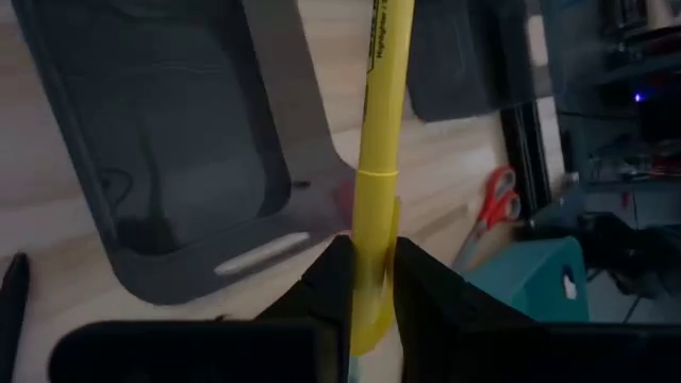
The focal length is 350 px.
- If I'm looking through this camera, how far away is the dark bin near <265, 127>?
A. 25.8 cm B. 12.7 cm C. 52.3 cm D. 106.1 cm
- A.
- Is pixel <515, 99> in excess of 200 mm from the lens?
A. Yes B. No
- A.
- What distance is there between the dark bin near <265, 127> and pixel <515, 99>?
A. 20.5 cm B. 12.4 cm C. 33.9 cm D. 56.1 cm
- C.
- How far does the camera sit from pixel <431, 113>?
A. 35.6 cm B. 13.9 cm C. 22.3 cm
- A.
